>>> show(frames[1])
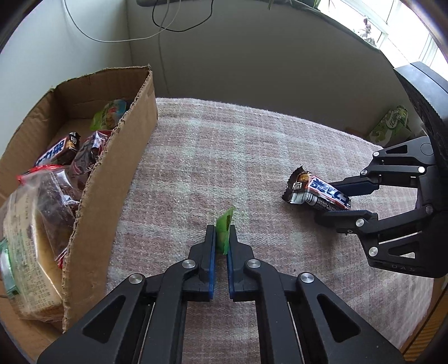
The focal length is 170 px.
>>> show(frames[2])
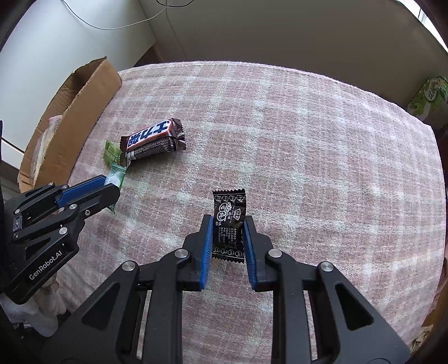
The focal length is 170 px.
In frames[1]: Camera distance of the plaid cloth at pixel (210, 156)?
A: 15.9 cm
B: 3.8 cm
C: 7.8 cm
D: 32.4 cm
A
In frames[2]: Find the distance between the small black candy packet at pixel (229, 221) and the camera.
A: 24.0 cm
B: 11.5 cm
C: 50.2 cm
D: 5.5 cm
B
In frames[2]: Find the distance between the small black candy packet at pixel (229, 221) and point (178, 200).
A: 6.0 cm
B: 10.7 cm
A
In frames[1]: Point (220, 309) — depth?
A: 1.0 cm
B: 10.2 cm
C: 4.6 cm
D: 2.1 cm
B
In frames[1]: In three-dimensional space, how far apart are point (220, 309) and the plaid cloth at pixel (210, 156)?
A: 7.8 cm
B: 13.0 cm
B
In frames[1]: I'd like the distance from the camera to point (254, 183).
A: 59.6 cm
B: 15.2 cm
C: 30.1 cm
B
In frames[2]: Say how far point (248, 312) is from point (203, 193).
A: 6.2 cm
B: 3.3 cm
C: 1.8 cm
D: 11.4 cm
D
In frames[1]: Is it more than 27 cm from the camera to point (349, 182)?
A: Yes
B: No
B
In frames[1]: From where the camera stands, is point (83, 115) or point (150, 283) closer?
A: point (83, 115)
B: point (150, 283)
B
